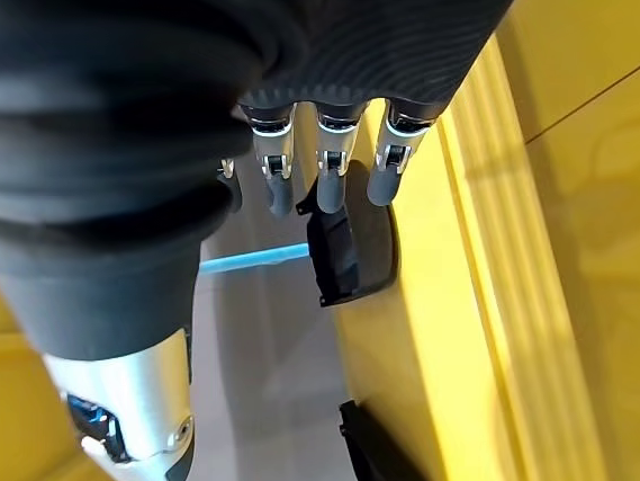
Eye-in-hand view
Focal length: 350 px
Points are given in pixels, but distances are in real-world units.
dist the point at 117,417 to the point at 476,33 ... 11.3 cm
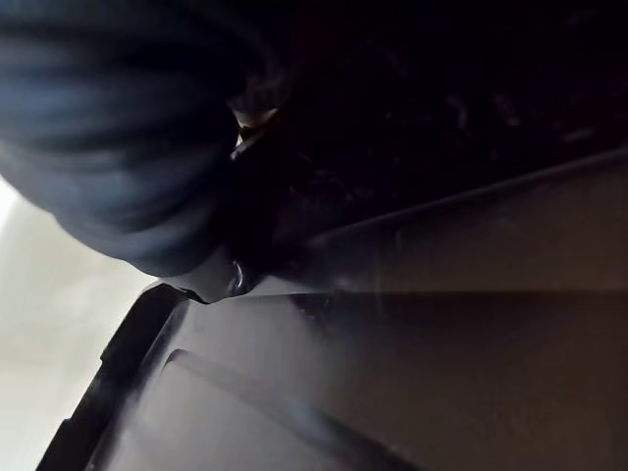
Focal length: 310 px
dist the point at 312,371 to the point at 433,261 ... 4.0 cm
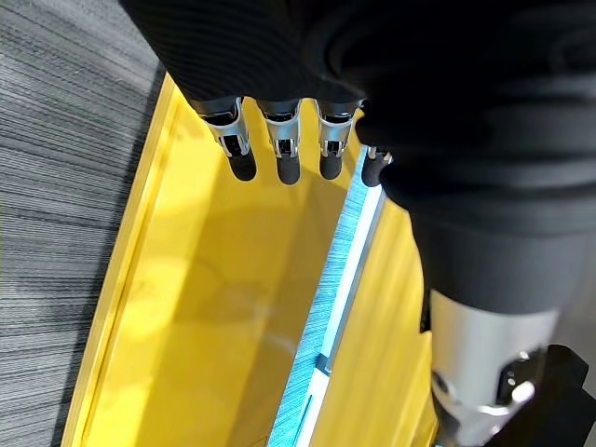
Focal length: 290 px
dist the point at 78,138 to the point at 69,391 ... 37.4 cm
